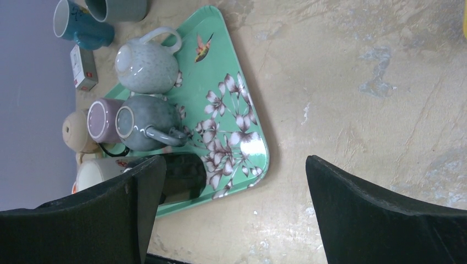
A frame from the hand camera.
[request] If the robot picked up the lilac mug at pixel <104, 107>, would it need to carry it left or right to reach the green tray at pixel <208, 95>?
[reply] right
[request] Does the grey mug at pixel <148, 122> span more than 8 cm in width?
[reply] yep
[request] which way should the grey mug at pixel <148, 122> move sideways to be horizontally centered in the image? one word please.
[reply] right
